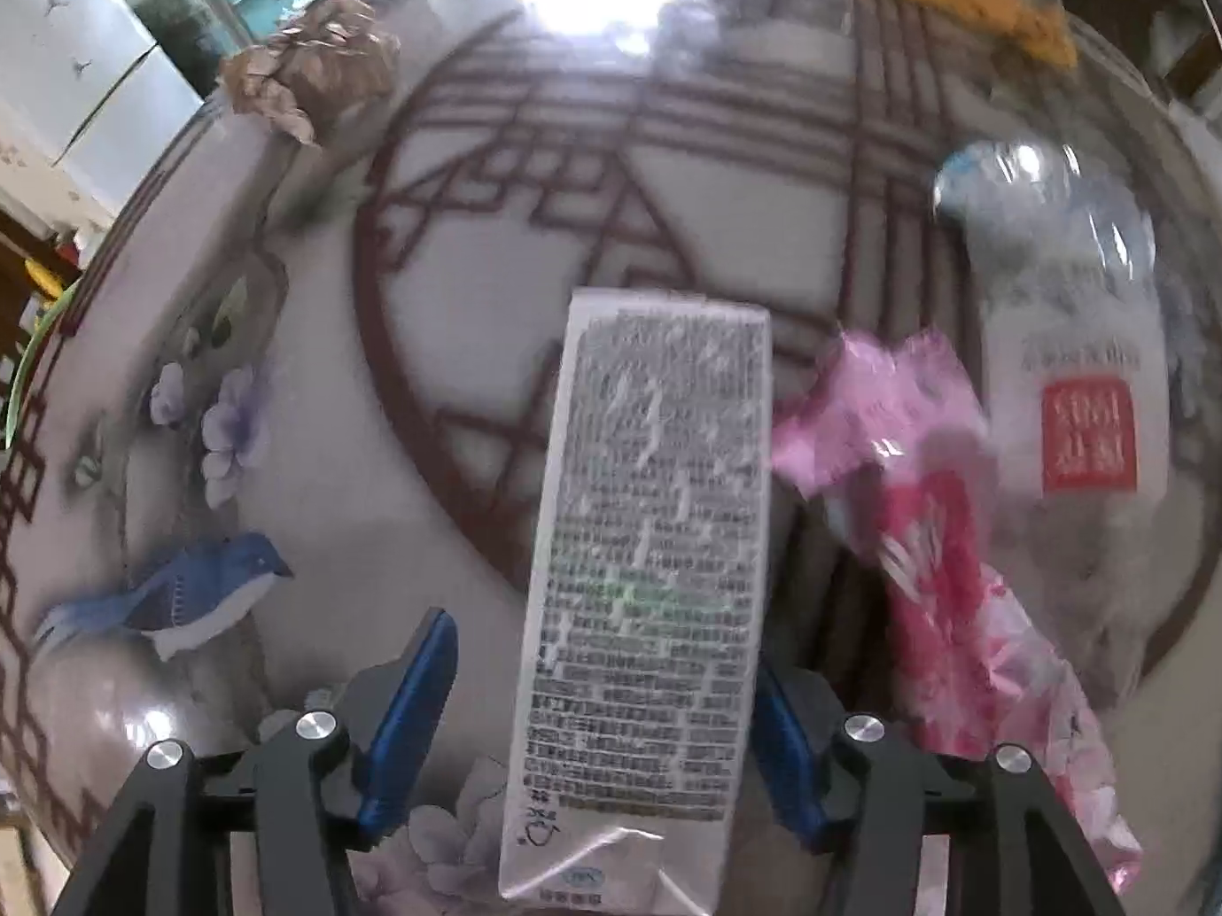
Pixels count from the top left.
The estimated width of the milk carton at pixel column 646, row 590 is 3.6 centimeters.
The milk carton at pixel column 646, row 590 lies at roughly 8.0 centimeters from the camera.
